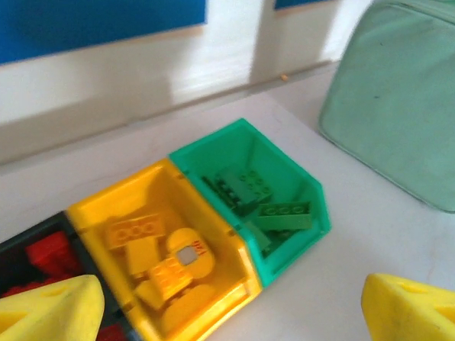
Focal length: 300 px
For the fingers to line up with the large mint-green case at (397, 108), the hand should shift 21.8 cm to the right.
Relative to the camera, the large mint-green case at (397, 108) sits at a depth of 38.7 cm.
